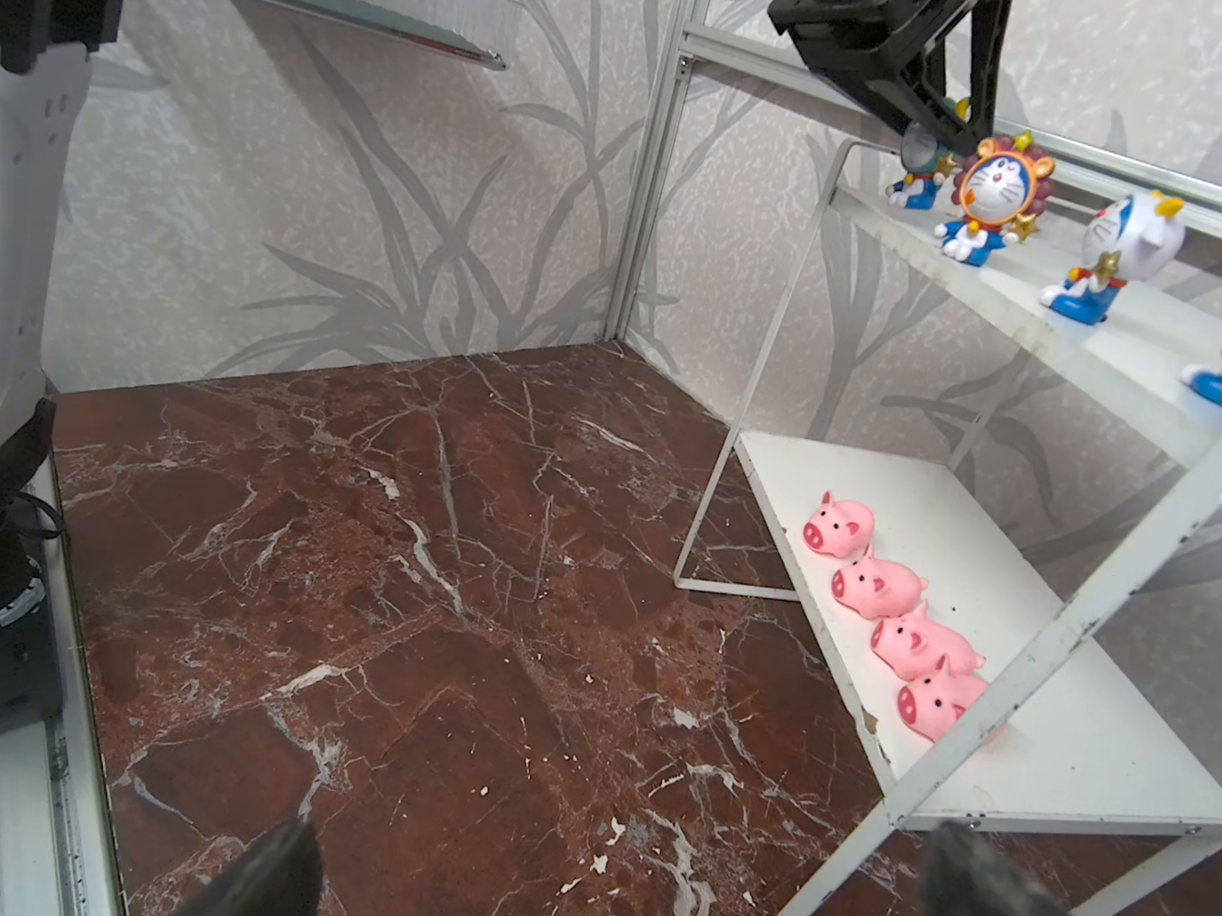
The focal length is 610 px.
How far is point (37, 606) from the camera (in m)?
0.398
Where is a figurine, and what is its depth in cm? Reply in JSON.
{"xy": [1135, 233], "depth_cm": 21.7}
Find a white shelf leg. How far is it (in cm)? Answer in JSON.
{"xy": [684, 582], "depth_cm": 58.1}
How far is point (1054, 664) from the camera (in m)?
0.204
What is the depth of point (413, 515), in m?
0.567
